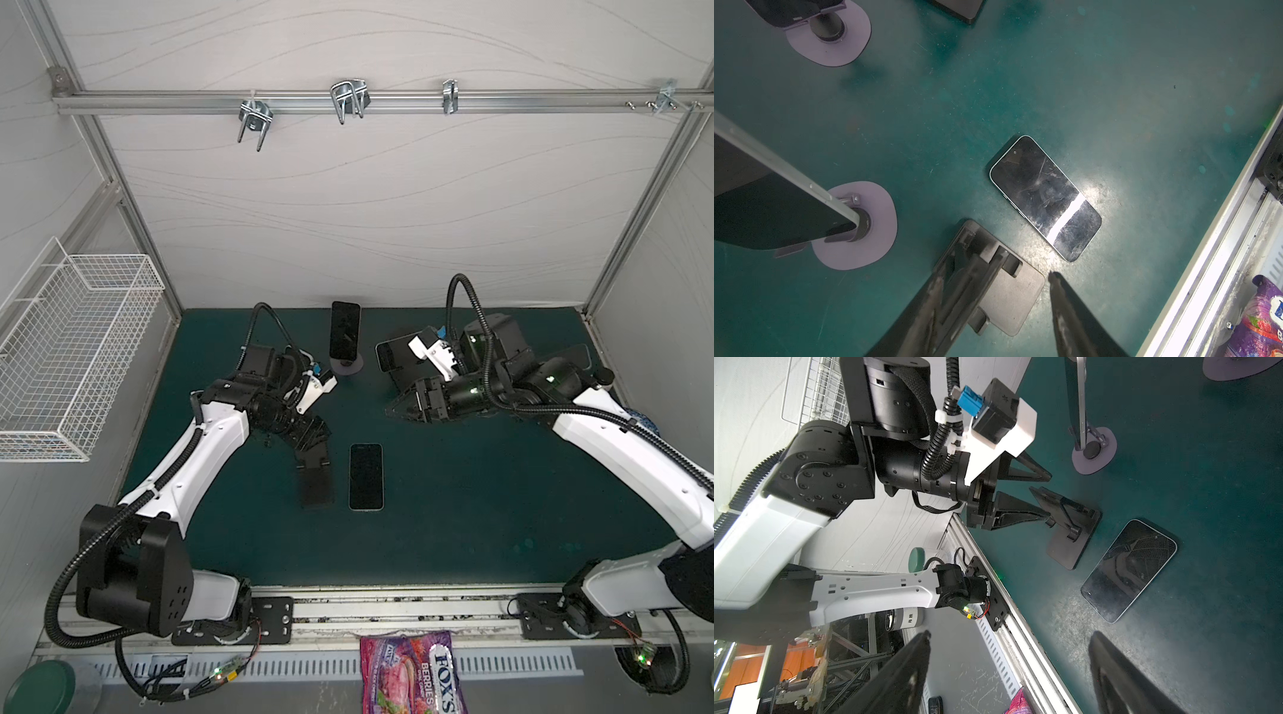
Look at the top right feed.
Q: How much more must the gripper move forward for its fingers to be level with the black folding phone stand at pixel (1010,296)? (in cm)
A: 8 centimetres ahead.
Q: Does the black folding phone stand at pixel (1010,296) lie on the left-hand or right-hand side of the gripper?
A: That's right.
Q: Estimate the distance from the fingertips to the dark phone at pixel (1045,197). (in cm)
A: I estimate 16 centimetres.
